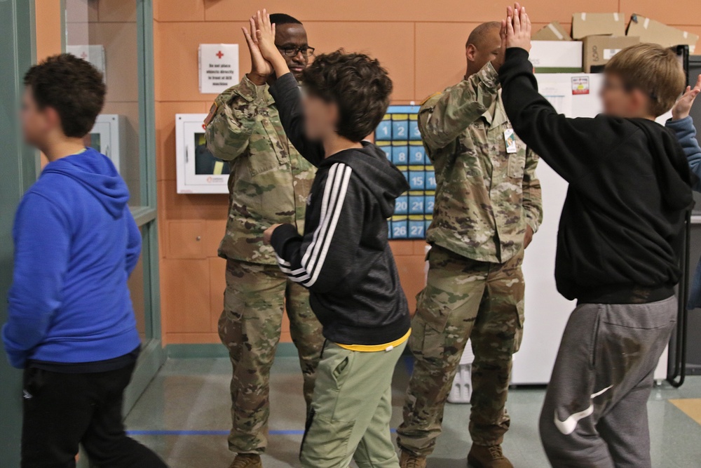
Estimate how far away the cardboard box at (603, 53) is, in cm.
354.3
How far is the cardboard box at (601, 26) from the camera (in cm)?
367.8
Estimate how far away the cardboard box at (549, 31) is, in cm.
363.3
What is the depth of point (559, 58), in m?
3.539
